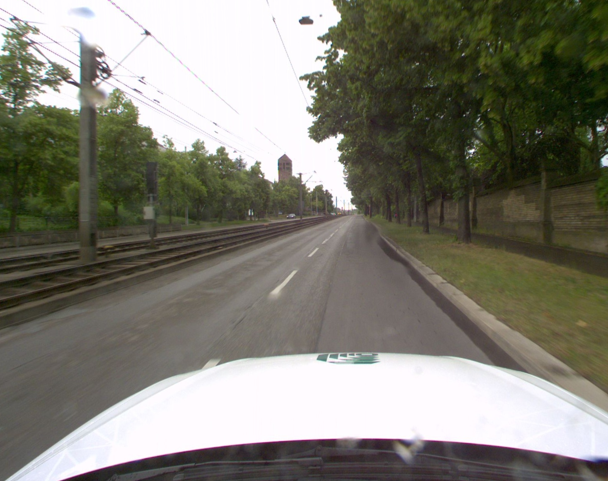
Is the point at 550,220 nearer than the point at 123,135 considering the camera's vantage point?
Yes

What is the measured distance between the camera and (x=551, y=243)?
509 inches

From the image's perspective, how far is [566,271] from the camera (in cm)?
764

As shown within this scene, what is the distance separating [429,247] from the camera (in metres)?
12.9

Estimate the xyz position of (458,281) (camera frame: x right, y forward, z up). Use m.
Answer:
(2.89, 6.76, -0.76)

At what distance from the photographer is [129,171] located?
108 feet

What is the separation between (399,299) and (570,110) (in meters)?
9.06

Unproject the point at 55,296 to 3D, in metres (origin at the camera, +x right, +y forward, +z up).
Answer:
(-3.88, 6.47, -0.85)

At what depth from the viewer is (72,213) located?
3679 cm

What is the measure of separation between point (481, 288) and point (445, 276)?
4.54 feet

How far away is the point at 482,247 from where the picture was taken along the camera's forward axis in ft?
40.2

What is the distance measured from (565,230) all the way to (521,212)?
359 centimetres

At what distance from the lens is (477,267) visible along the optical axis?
7.87 m

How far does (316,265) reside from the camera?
10835mm

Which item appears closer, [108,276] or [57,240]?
[108,276]

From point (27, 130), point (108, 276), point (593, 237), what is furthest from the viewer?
point (27, 130)

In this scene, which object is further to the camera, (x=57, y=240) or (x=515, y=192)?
(x=57, y=240)

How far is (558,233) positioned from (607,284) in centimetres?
734

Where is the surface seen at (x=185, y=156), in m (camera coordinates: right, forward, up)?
(-13.50, 44.69, 9.70)

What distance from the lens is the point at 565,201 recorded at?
12.1m

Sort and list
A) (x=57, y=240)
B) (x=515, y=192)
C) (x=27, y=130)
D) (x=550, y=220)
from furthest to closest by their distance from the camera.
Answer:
(x=57, y=240) → (x=27, y=130) → (x=515, y=192) → (x=550, y=220)

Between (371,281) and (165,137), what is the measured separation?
4113 cm

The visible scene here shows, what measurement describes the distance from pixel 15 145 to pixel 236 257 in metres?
18.1
